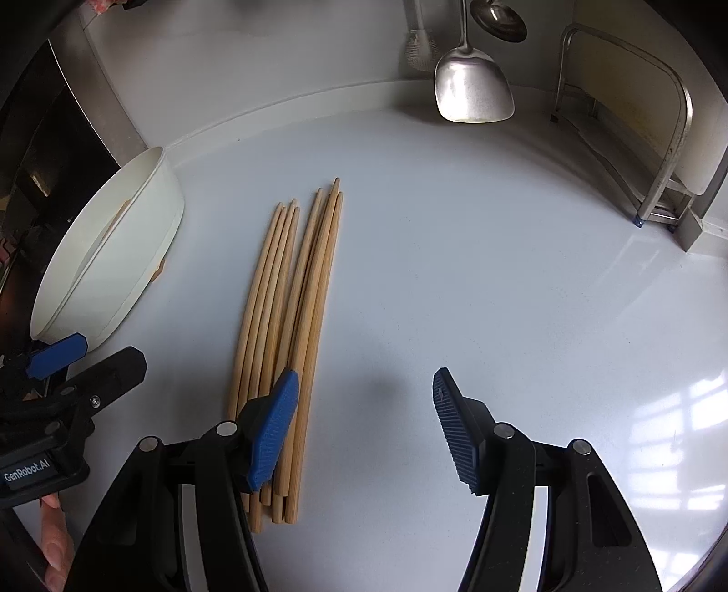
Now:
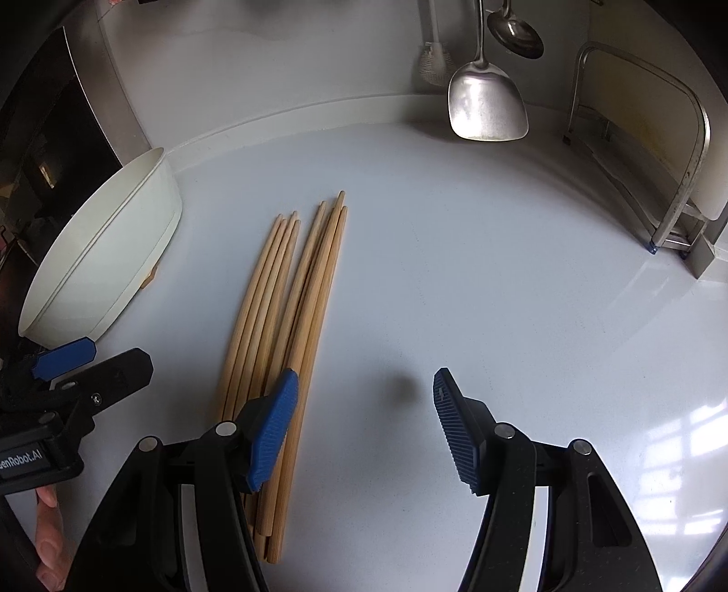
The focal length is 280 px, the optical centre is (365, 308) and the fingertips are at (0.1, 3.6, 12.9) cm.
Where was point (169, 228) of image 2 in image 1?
[174, 223]
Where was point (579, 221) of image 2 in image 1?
[568, 199]
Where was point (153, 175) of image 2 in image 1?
[156, 174]
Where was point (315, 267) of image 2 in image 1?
[315, 254]
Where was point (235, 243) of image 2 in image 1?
[238, 235]
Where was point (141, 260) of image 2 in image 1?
[150, 255]
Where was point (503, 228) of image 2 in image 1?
[492, 207]
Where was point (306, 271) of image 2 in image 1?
[308, 257]
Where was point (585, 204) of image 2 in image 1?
[573, 181]
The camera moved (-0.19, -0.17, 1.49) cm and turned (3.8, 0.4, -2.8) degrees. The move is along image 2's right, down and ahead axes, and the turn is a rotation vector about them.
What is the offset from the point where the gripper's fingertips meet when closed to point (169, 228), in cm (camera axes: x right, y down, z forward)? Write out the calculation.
Match in image 1: (174, 223)
Lens distortion: large, but it has little effect on this depth
Corrected for the turn = (174, 223) rotated by (-3.8, -0.4, 2.8) degrees = (179, 233)
Disparity in x = 179 − 169 = 10 px
Pixels from centre = 179 − 365 = -186 px
Depth = (focal length × move right − pixels from centre × move ahead) ÷ disparity = (280 × (-0.19) − (-186) × 1.49) ÷ 10 = (-53.2 − (-277.14)) ÷ 10 = 223.94 ÷ 10 = 22.4 cm
Right of the camera ≈ -19.7 cm
Down from the camera ≈ -8.1 cm
From the fingertips = (right, down, depth) − fingertips = (-19.7, -8.1, 22.4) − (0.1, 3.6, 12.9) = (-19.8, -11.7, 9.5) cm
Is that point where the fingertips would close? no
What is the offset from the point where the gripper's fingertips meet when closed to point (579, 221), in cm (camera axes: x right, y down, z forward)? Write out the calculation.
Match in image 1: (568, 199)
Lens distortion: too large to triangulate
Estimated depth ≈ 17.8 cm
Right of the camera ≈ 18.3 cm
Down from the camera ≈ -7.5 cm
From the fingertips = (right, down, depth) − fingertips = (18.3, -7.5, 17.8) − (0.1, 3.6, 12.9) = (18.2, -11.1, 4.9) cm
Is that point where the fingertips would close? no
